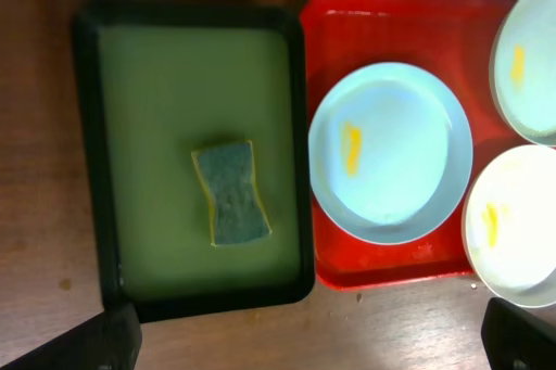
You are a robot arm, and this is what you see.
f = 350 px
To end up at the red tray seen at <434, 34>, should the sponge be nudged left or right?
right
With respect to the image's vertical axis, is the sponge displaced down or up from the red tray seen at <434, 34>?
down
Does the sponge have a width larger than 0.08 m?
no
